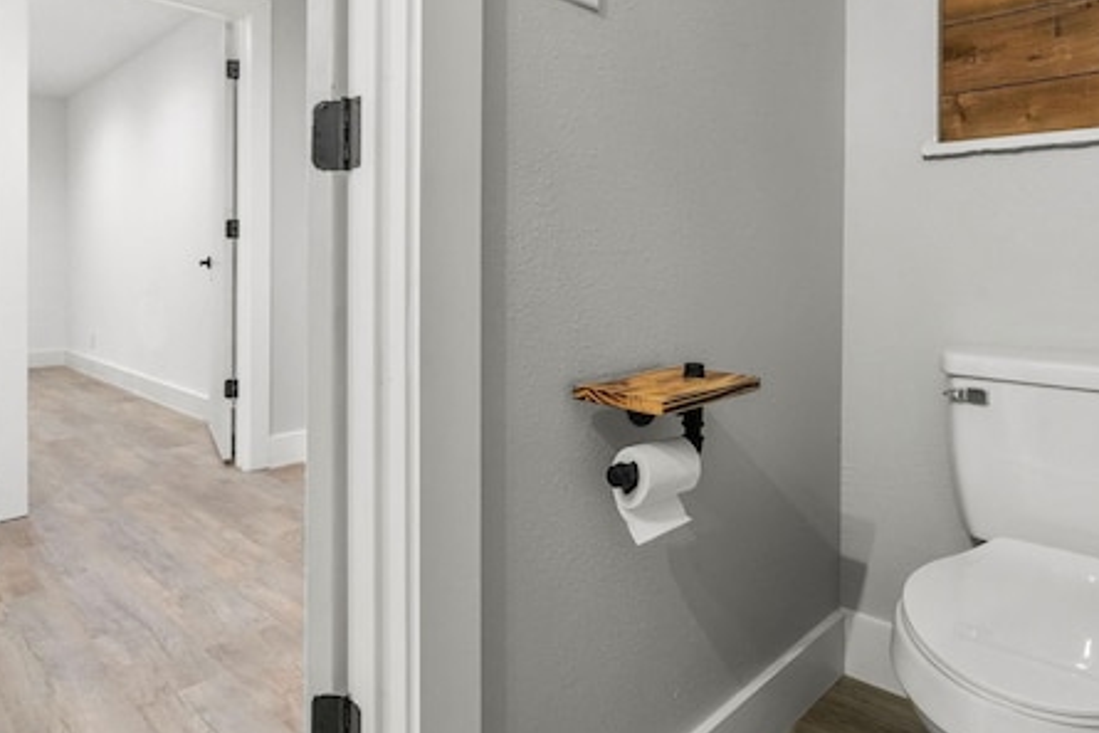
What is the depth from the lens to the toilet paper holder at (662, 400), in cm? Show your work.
Opposite edges: (572, 394), (760, 381)
Actual size across the line of sight ≈ 25.6 cm
Apparent size = √((760 − 572)² + (394 − 381)²) = 188 px
Focal length ≈ 720 px
Distance from the camera = focal length × actual size / apparent size = 720 × 25.6 / 188 = 98.0 cm
